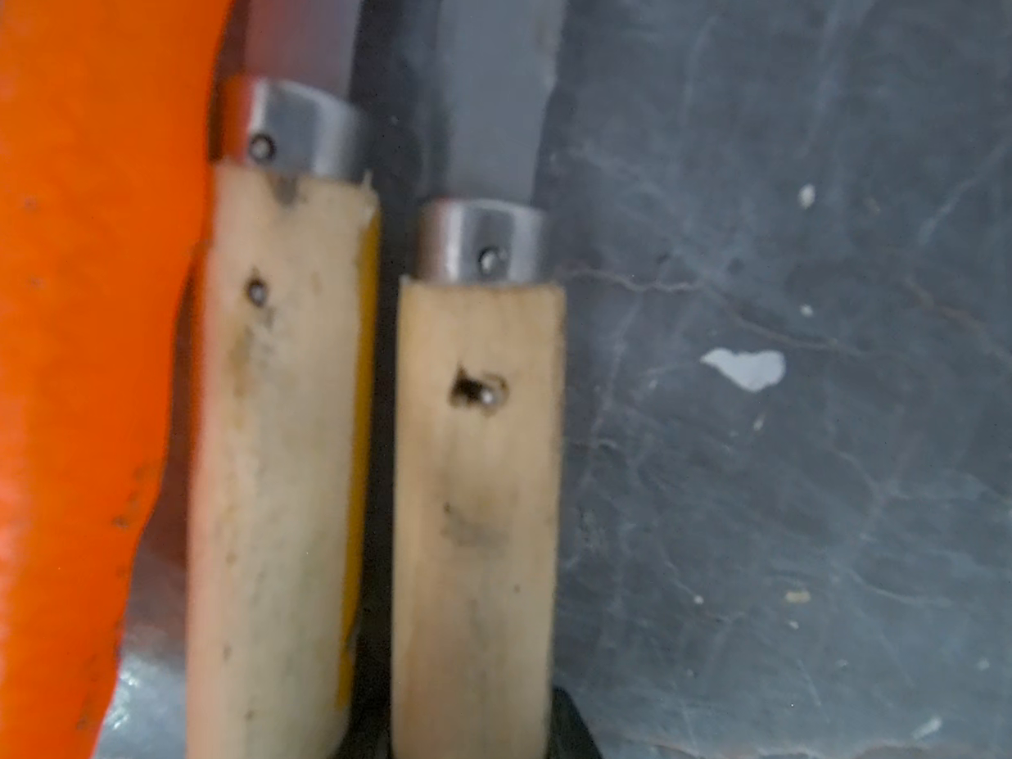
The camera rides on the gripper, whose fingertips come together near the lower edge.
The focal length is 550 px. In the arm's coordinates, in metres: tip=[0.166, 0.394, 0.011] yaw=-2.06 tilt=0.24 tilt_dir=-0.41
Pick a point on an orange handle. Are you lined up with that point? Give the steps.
Orange handle: pixel (22, 427)
Spot straight below the gripper: (472, 722)
Error right in the picture ~ -0.042 m
Error up in the picture ~ 0.057 m
Picture right, in the arm's axes = (cos(yaw), sin(yaw)) = (cos(-2.06), sin(-2.06)) = (-0.470, -0.883)
Picture up, in the arm's axes = (-sin(yaw), cos(yaw)) = (0.883, -0.470)
Move = error right * picture right + error up * picture up = -0.042 * (-0.470, -0.883) + 0.057 * (0.883, -0.470) = (0.070, 0.010) m
Target = tip + move = (0.166, 0.394) + (0.070, 0.010) = (0.236, 0.404) m
Length of the move = sqrt(0.070**2 + 0.010**2) = 0.071 m
Lined up (within 0.02 m)? 0.071 >= 0.02, so no
